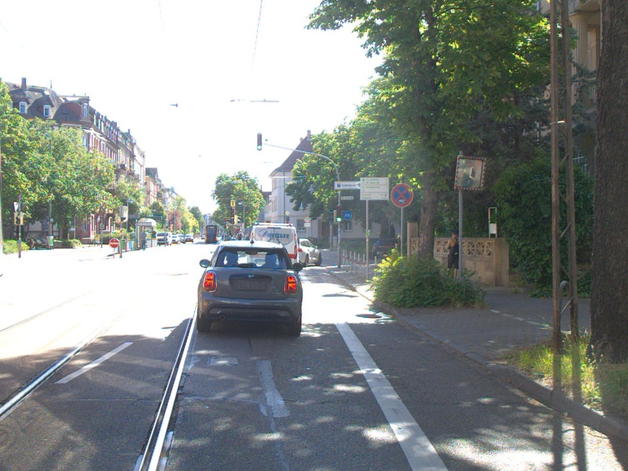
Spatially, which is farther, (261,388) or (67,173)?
(67,173)

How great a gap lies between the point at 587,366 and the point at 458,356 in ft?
8.26

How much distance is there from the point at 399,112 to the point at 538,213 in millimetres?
4309

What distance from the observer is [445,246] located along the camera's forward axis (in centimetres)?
2862

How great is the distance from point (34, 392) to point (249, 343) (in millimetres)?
4088

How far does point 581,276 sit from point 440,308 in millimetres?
7407

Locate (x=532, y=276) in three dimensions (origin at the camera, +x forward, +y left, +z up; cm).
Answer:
(1968, -559, -99)

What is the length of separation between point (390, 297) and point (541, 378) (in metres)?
9.76

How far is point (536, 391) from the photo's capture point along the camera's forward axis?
8.31 metres

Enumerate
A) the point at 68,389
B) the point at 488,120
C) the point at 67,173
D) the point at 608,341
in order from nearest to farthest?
1. the point at 68,389
2. the point at 608,341
3. the point at 488,120
4. the point at 67,173

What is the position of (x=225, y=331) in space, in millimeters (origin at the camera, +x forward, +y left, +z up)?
(12052, 1430, -1463)

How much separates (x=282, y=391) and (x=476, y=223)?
21.6 meters

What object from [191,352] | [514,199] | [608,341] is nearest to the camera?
[608,341]

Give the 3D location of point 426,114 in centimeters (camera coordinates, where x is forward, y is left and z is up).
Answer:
(1730, -255, 263)

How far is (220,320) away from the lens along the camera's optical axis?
1153 cm

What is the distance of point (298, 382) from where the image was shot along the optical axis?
320 inches

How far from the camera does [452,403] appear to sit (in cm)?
748

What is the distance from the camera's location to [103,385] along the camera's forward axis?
24.9ft

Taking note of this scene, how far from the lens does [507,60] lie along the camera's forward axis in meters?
17.9

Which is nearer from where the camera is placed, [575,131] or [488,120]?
[575,131]

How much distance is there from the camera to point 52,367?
8.59 meters

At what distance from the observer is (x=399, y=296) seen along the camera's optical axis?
57.2 feet

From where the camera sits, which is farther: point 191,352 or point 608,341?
point 191,352
